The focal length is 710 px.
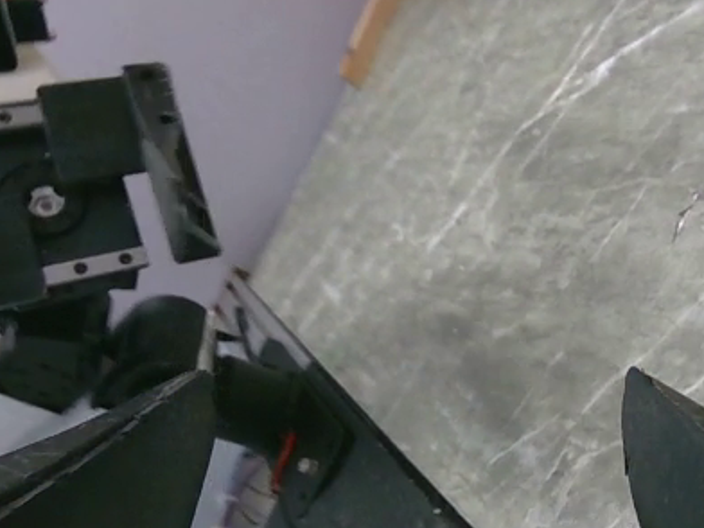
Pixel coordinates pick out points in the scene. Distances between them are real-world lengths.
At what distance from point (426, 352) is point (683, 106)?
0.694 feet

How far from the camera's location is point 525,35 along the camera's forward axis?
50.9 cm

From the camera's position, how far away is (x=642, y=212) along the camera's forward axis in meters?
0.34

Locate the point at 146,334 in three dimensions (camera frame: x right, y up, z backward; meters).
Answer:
(-0.136, -0.048, -0.489)

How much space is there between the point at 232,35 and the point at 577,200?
498mm

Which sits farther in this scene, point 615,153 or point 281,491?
point 281,491

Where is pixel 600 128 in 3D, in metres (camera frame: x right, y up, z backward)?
(0.143, 0.078, -0.397)

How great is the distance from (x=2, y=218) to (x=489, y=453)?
0.850 feet

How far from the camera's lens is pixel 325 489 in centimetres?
47.9

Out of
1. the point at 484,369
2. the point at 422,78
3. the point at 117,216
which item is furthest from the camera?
the point at 422,78

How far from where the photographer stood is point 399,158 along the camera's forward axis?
0.60 metres

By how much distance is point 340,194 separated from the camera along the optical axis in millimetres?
673

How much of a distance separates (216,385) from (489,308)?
0.21m

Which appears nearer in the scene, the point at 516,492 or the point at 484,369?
the point at 516,492

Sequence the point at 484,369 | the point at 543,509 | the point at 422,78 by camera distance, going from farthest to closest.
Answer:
1. the point at 422,78
2. the point at 484,369
3. the point at 543,509

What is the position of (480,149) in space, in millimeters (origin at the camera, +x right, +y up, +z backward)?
(91, 80, -496)

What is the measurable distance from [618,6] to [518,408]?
0.847 feet

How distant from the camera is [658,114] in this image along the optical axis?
0.36 metres

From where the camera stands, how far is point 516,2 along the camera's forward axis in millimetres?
539

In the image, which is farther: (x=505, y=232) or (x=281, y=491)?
(x=281, y=491)

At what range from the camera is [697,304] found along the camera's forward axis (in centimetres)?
29.3

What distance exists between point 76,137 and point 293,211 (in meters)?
0.41

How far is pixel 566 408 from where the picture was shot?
333mm
